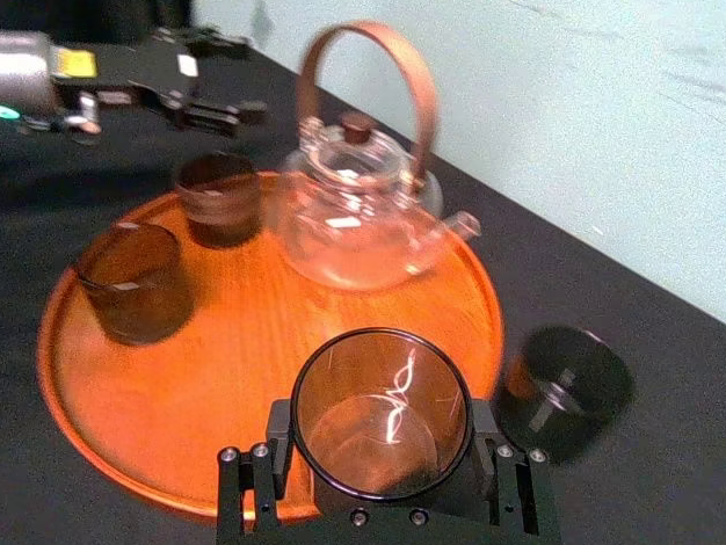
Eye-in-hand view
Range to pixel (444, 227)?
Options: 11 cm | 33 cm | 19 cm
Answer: 33 cm
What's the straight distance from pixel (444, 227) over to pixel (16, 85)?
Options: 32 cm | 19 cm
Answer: 32 cm
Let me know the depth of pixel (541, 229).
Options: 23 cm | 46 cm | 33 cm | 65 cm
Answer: 46 cm
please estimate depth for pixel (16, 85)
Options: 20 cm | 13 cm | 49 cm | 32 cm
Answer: 32 cm
